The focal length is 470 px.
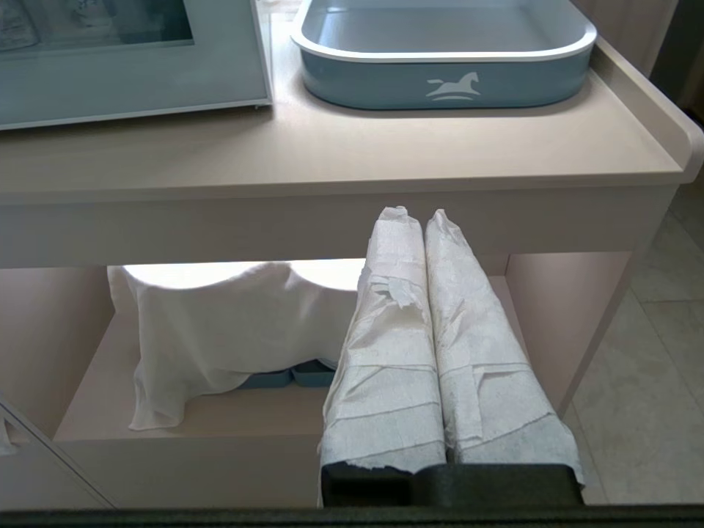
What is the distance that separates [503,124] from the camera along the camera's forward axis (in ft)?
1.59

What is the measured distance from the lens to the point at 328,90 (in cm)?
52.3

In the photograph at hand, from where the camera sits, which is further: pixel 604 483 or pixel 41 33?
pixel 604 483

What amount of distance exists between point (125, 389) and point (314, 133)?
615mm

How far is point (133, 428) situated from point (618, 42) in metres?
1.18

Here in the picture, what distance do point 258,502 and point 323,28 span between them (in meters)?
0.86

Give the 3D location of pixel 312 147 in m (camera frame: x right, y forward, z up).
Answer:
(-0.038, 0.468, 0.112)

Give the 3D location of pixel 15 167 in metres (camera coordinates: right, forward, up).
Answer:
(-0.314, 0.468, 0.090)

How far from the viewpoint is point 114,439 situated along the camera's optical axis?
2.604 ft

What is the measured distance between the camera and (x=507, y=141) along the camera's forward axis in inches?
18.08

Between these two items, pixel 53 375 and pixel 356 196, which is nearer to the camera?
pixel 356 196

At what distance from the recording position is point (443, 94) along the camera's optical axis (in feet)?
1.64

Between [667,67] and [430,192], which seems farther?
[667,67]

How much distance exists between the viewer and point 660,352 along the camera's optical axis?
1243mm

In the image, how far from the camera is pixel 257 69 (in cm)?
48.6

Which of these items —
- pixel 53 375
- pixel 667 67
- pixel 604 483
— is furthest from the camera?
pixel 667 67

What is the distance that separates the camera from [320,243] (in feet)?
1.58

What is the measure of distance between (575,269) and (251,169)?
446 mm

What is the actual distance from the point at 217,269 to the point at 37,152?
0.27 m

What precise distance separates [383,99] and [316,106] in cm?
7.5

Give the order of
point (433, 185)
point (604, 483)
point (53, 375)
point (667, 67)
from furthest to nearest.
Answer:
point (667, 67) → point (604, 483) → point (53, 375) → point (433, 185)

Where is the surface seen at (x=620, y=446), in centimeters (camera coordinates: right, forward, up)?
(63.0, 108.4, -42.9)

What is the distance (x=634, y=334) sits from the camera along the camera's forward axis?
1.28m
